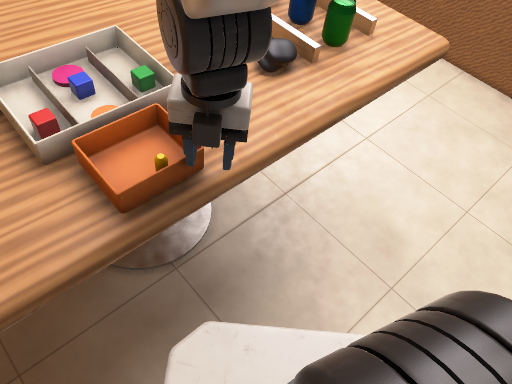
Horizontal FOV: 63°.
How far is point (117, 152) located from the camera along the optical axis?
617mm

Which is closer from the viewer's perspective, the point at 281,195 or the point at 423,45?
the point at 423,45

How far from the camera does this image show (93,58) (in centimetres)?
71.7

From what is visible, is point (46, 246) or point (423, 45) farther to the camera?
point (423, 45)

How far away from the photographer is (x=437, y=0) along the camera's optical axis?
2.139 meters

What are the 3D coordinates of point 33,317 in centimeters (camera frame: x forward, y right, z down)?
(119.6, -64.0, 36.1)

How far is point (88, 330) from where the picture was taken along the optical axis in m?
1.189

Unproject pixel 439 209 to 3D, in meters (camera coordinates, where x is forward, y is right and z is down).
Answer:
(1.600, 0.706, 0.067)

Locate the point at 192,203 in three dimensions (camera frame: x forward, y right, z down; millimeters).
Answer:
(594, -91, 16)

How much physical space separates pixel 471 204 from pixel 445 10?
110.7 cm

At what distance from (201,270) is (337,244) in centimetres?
47.9

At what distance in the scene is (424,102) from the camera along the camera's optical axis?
2.011 m

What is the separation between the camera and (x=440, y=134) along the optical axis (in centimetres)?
187.5

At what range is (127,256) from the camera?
132.9cm

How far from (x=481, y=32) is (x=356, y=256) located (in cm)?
141.4

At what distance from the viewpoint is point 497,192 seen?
168.7 centimetres

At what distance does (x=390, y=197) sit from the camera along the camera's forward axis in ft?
5.294

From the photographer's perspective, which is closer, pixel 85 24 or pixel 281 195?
pixel 85 24

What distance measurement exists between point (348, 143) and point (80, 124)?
135.8 centimetres

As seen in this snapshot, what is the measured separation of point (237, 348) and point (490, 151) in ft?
5.691

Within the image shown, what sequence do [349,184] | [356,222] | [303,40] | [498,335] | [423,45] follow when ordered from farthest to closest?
1. [349,184]
2. [356,222]
3. [423,45]
4. [303,40]
5. [498,335]

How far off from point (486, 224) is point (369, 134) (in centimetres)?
58.7

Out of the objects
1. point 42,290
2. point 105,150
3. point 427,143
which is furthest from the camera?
point 427,143
